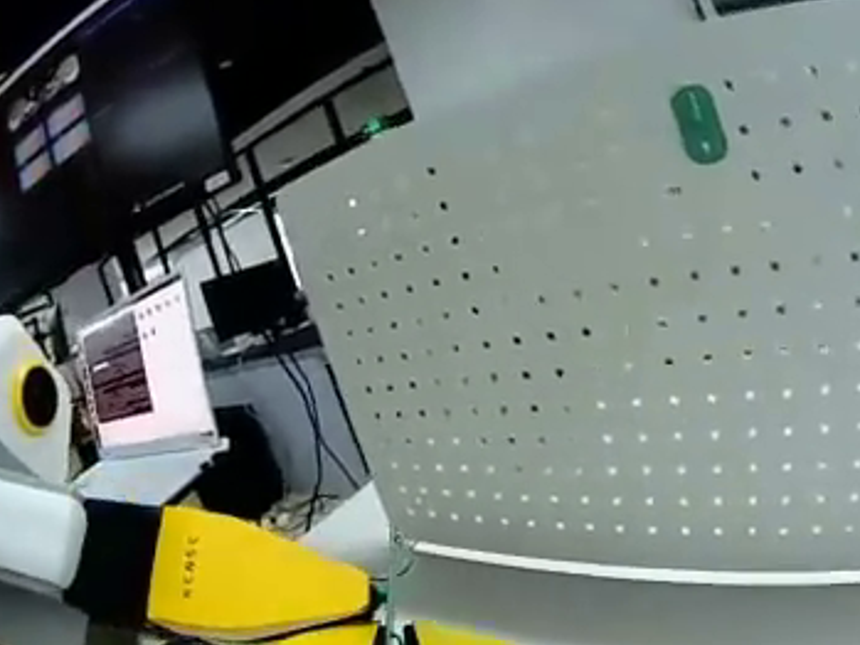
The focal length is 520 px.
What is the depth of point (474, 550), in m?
0.46
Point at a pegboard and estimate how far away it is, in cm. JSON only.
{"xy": [607, 414], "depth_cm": 33.3}
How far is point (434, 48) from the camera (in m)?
2.48
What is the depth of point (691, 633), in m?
0.28
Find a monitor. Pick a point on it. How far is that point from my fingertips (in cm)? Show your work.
Where the fingertips would meet: at (432, 591), depth ≈ 12.8 cm
Monitor: at (250, 301), depth ≈ 284.2 cm
Forward = object depth - fingertip depth = 284.2 - 12.8 = 271.4 cm
Right of the fingertips ≈ -79.3 cm
Down from the fingertips ≈ -49.2 cm
Total distance = √(forward² + right² + down²) = √(271.4² + (-79.3)² + (-49.2)²) = 287.0 cm
